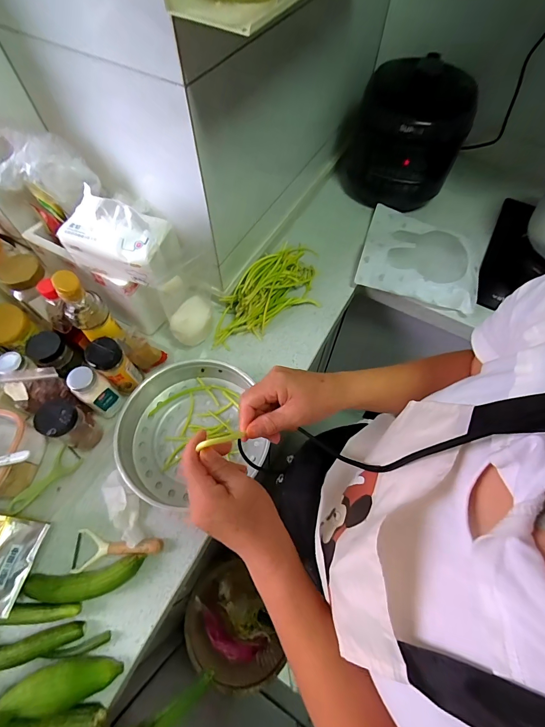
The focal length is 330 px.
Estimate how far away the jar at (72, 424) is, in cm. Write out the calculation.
Edges: (35, 411), (101, 438)
Actual size ≈ 12.0 cm
Size in the image = sqrt((101 - 35)^2 + (438 - 411)^2) = 71 px
Depth = focal length * actual size / size in the image = 330 * 12.0 / 71 = 55.8 cm
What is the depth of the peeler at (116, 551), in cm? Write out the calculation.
Edges: (76, 540), (161, 551)
Actual size ≈ 13.3 cm
Size in the image = sqrt((161 - 76)^2 + (551 - 540)^2) = 86 px
Depth = focal length * actual size / size in the image = 330 * 13.3 / 86 = 51.0 cm
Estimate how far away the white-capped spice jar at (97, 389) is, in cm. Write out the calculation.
Edges: (69, 371), (119, 408)
Actual size ≈ 10.8 cm
Size in the image = sqrt((119 - 69)^2 + (408 - 371)^2) = 62 px
Depth = focal length * actual size / size in the image = 330 * 10.8 / 62 = 57.5 cm
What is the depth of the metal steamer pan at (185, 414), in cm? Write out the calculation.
Edges: (220, 361), (135, 494)
Actual size ≈ 27.9 cm
Size in the image = sqrt((220 - 135)^2 + (494 - 361)^2) = 158 px
Depth = focal length * actual size / size in the image = 330 * 27.9 / 158 = 58.3 cm
